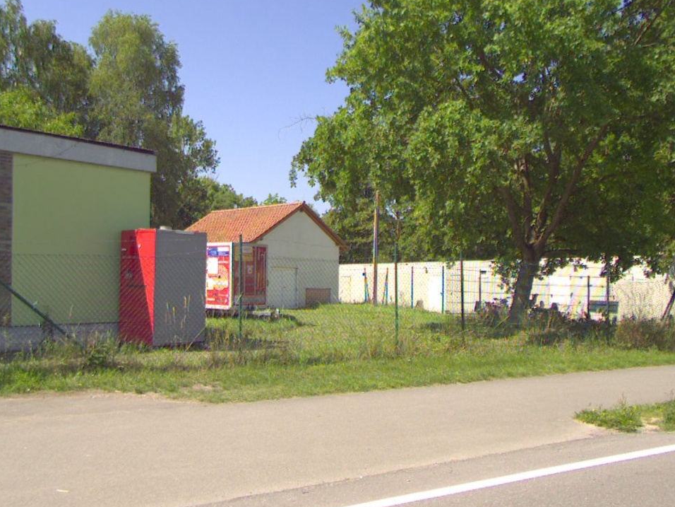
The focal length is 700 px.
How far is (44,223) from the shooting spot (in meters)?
12.7

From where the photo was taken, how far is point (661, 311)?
694 inches

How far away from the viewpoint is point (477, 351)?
42.7 ft

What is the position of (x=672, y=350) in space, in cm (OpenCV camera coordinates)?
(665, 189, 1506)

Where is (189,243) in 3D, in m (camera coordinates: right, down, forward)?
(-3.01, -0.20, 13.78)

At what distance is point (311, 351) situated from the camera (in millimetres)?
11303

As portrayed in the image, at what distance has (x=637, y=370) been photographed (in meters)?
11.8

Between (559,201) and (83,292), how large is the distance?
1279cm

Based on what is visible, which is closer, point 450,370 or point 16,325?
point 450,370

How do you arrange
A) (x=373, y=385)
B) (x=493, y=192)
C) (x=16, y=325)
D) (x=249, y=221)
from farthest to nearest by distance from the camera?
(x=249, y=221) > (x=493, y=192) > (x=16, y=325) > (x=373, y=385)

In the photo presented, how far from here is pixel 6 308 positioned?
1202cm

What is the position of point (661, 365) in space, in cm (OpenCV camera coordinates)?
(536, 182, 1251)

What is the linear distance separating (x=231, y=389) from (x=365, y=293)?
29265mm

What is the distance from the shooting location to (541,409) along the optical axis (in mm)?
8301

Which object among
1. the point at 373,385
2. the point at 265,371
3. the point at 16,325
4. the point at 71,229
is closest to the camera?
the point at 373,385

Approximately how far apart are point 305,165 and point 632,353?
370 inches

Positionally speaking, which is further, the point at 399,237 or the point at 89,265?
the point at 399,237

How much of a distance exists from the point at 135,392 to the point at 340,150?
13.2m

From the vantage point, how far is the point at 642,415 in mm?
8039

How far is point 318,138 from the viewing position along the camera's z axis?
19.2 meters

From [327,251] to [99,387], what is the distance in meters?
29.3

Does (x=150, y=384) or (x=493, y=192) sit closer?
(x=150, y=384)

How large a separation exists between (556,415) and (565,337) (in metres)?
7.63
